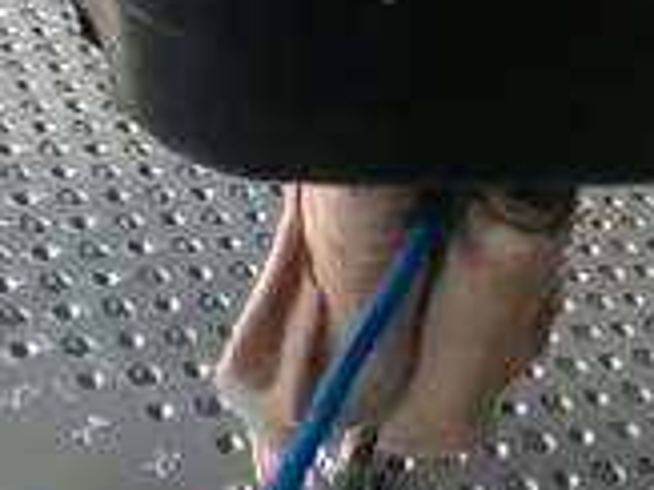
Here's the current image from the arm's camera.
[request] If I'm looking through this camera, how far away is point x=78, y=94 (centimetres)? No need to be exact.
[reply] Estimated at 43 cm.
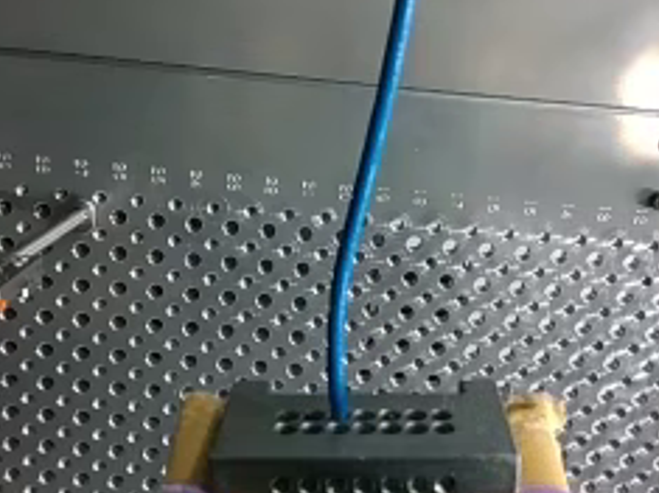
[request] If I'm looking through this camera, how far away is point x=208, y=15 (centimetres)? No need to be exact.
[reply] Estimated at 43 cm.
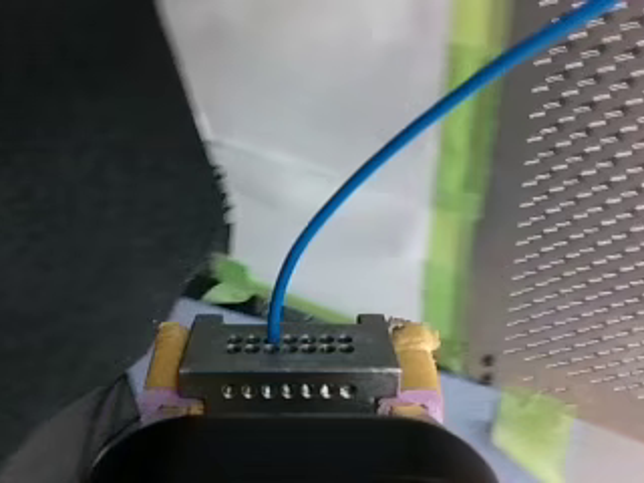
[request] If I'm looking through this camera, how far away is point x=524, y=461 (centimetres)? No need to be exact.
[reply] Estimated at 66 cm.
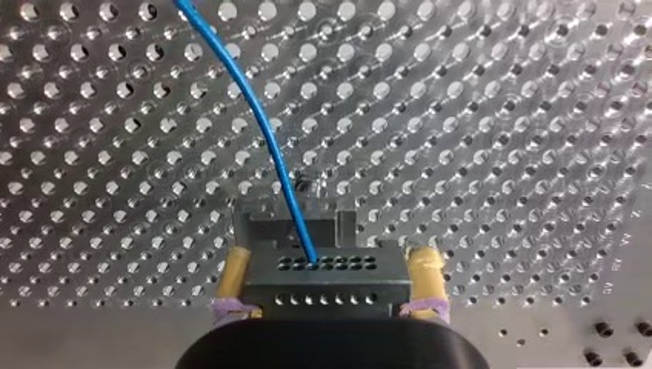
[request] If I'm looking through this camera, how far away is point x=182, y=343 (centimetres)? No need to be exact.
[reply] Estimated at 35 cm.
